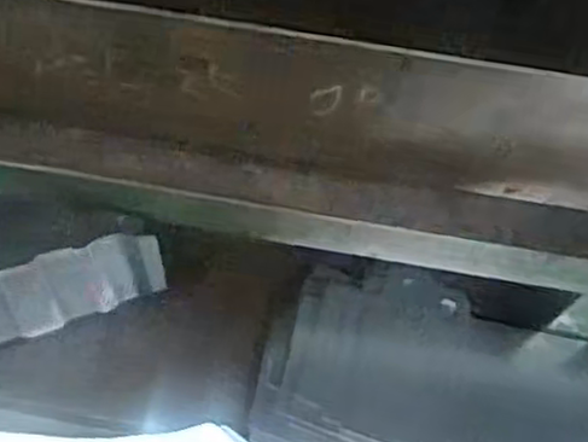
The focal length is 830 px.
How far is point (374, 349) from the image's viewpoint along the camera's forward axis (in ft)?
2.06

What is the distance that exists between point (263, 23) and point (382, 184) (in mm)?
136

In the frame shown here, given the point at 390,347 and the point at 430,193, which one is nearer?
the point at 430,193

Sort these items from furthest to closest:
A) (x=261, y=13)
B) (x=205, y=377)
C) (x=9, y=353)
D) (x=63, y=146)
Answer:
(x=205, y=377)
(x=9, y=353)
(x=63, y=146)
(x=261, y=13)

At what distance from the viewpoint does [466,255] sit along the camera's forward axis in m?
0.55

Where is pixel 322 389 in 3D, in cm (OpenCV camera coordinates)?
(2.1, 12.4, 61.1)

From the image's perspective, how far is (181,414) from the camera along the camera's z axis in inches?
25.83

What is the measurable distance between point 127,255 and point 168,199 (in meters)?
0.05

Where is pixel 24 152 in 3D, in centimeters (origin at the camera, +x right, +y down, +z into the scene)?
(-17.4, -4.5, 52.6)

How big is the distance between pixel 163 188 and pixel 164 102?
0.08 meters

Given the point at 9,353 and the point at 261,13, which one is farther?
the point at 9,353

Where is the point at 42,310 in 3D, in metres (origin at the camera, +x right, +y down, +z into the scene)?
(-0.174, 0.062, 0.557)

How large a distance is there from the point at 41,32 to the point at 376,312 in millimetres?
316

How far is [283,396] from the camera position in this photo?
23.55 inches

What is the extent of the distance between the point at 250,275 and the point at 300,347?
7.5 centimetres

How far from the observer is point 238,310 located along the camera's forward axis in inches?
25.85

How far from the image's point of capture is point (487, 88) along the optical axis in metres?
0.48

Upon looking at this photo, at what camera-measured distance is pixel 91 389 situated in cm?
63.4

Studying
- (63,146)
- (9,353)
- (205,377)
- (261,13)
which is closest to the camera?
(261,13)

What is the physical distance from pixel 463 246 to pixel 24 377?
0.33 metres

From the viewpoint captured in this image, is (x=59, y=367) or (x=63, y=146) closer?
(x=63, y=146)

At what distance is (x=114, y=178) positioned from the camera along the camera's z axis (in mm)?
532

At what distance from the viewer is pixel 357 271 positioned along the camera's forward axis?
62.5 centimetres
